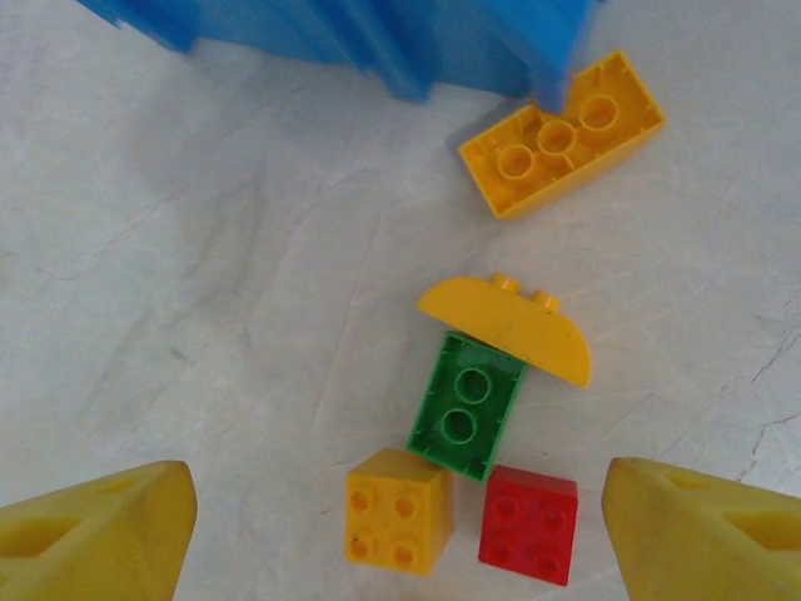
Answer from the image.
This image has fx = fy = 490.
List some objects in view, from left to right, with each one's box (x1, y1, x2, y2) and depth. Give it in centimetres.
1. blue plastic bin: [79, 0, 594, 113]; 13.8 cm
2. yellow toy brick: [344, 448, 453, 575]; 16.8 cm
3. green toy brick: [407, 332, 526, 482]; 18.8 cm
4. yellow curved toy block: [417, 273, 591, 387]; 16.3 cm
5. yellow toy brick: [459, 50, 666, 219]; 18.1 cm
6. red toy brick: [478, 466, 578, 586]; 17.3 cm

